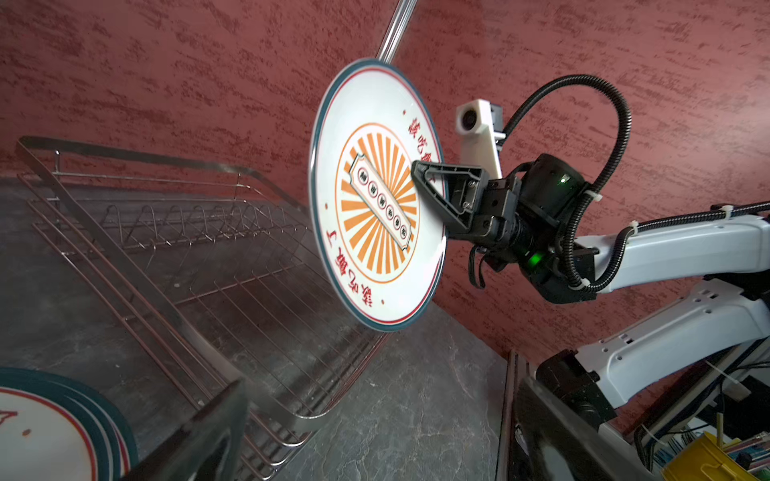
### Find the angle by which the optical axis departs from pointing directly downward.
About 73°.

